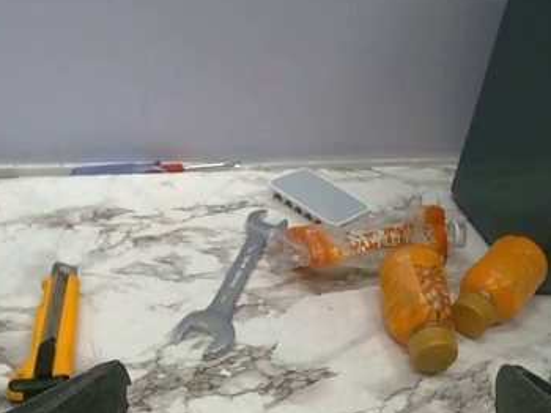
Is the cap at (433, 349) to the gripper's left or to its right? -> Right, as far as I can tell.
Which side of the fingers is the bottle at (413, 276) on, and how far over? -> About 7.3 centimetres to the right, I think.
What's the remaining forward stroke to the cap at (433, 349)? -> Around 21.9 centimetres forward.
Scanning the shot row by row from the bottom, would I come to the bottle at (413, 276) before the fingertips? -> No.
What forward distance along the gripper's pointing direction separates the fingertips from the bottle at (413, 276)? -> That'd be 28.7 centimetres.
